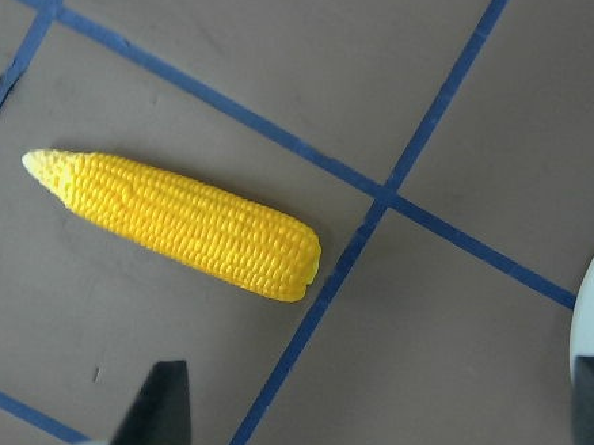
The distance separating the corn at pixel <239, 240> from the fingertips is 8.0 inches.
